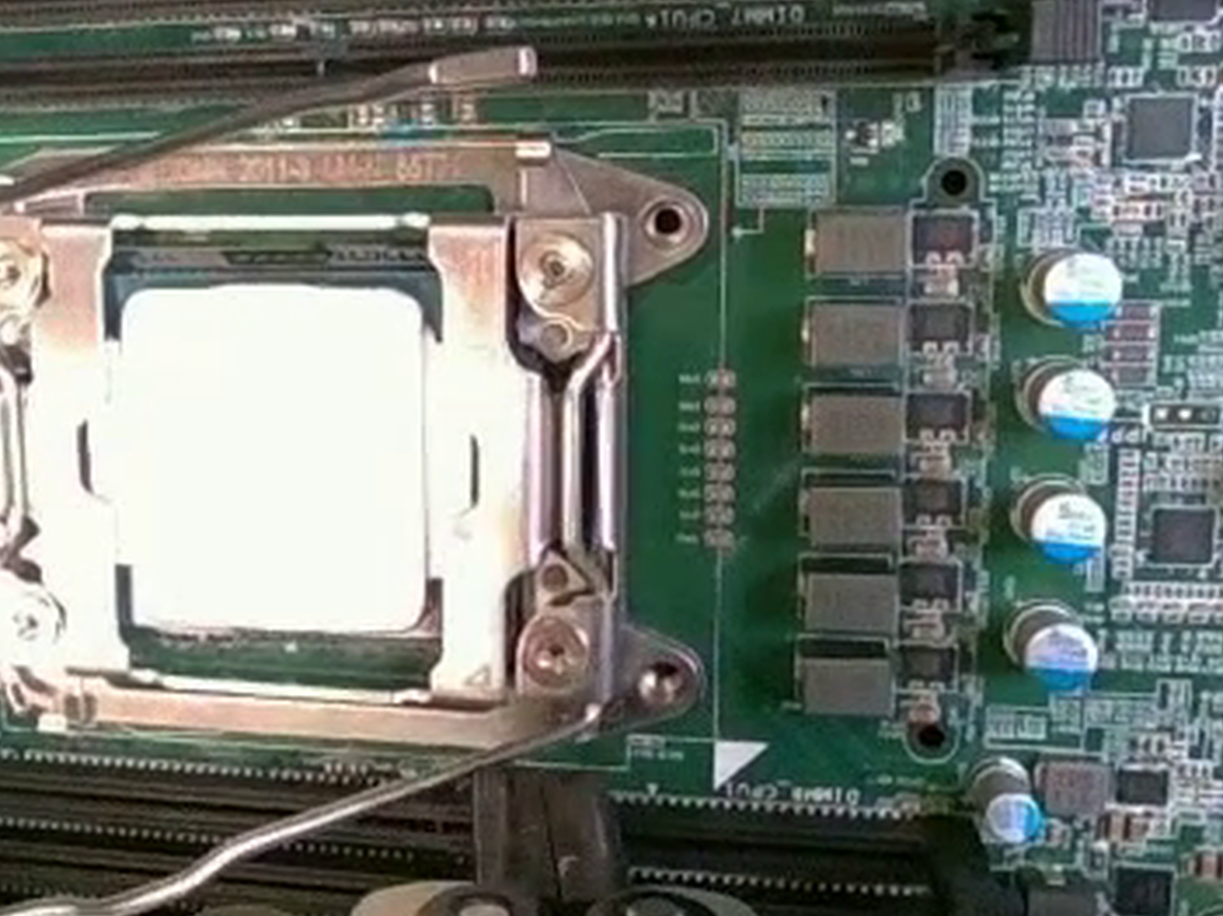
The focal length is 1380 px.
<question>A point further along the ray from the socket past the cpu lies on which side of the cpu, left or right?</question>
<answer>Right.</answer>
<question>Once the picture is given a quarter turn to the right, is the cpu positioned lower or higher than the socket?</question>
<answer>Lower.</answer>
